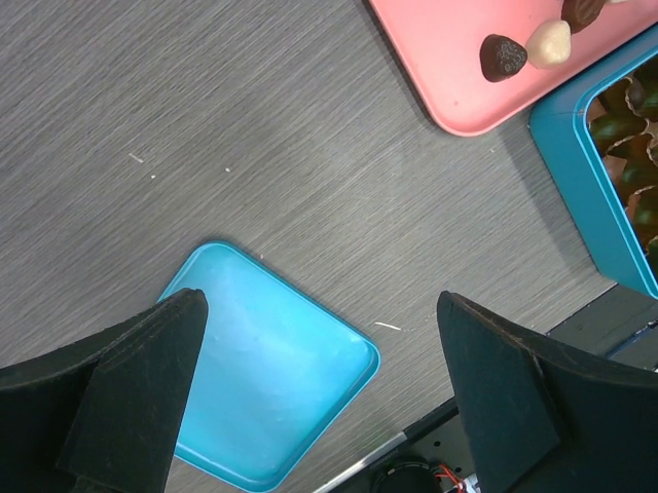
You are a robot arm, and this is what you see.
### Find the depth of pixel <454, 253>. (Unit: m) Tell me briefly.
Looks like 0.341 metres.

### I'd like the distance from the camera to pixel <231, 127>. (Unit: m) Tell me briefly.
Pixel <231, 127> sits about 0.298 metres away.

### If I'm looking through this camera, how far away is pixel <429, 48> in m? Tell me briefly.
Pixel <429, 48> sits about 0.294 metres away.

